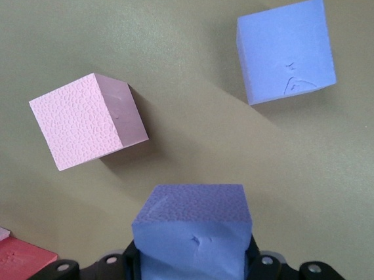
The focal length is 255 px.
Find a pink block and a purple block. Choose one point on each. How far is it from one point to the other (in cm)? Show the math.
Pink block: at (88, 120), depth ≈ 19.6 cm
Purple block: at (191, 242), depth ≈ 12.7 cm
Gap across the image ≈ 11.0 cm
Depth gap = 19.6 - 12.7 = 6.9 cm
Total distance = √(gap across the image² + depth gap²) = √(11.0² + 6.9²) = 13.0 cm
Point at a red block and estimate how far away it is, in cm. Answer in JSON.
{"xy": [20, 265], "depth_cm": 25.6}
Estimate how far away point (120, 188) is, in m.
0.268
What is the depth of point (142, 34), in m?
0.246
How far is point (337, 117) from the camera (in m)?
0.240
